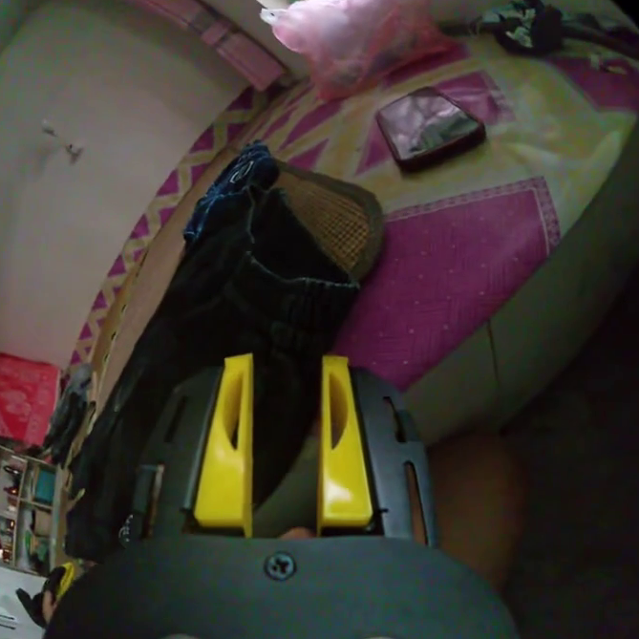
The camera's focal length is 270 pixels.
Camera-to-surface at (178, 206) range?
A) 3629 mm B) 1733 mm C) 7602 mm

B

How far away does the surface at (426, 361) sit from the point where this was shot?
A) 164 mm B) 46 mm C) 87 mm D) 24 mm

A

Check whether the distance from the camera to the surface at (442, 168) exceeds 400 mm.
A) No B) Yes

A

